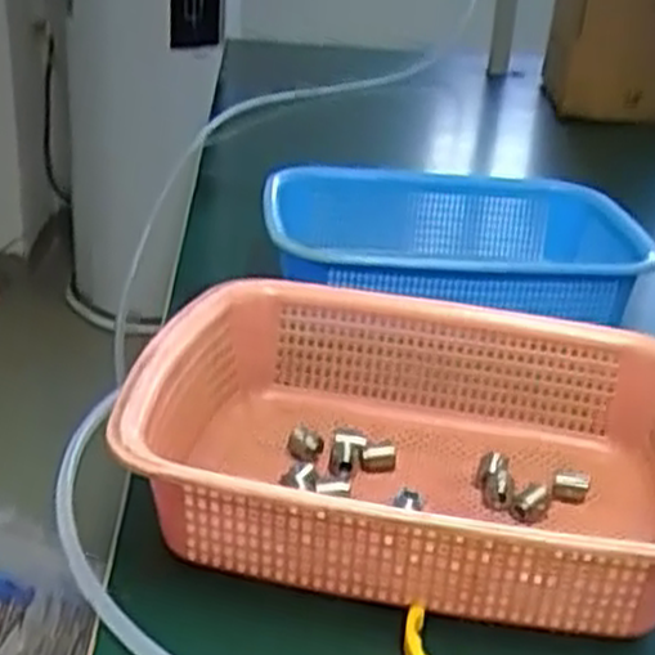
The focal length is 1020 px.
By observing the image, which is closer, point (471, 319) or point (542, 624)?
point (542, 624)

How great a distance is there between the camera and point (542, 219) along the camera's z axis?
2.949ft

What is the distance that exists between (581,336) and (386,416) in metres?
0.13

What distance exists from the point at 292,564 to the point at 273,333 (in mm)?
209

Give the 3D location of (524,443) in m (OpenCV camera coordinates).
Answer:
(0.119, 0.070, 0.613)

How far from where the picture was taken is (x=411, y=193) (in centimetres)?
90.3

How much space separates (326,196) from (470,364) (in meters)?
0.36

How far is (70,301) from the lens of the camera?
282.6 cm

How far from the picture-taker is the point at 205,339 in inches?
23.17

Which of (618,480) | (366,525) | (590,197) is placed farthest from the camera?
(590,197)

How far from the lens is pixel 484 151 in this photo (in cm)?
161.4

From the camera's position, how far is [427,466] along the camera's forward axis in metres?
0.59

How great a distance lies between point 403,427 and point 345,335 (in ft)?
0.22

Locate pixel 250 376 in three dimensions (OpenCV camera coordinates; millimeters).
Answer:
(-48, 31, 642)

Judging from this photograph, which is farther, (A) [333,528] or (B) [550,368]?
(B) [550,368]

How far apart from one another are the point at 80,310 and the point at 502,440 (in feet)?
7.59

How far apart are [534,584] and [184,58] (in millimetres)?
2496

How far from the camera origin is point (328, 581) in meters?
0.46

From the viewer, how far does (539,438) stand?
61.2 cm

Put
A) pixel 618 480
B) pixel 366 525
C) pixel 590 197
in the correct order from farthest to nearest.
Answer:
pixel 590 197 > pixel 618 480 > pixel 366 525

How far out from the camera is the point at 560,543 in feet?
1.36

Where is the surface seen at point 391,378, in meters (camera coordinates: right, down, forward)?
(0.041, 0.033, 0.647)

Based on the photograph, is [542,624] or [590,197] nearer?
[542,624]
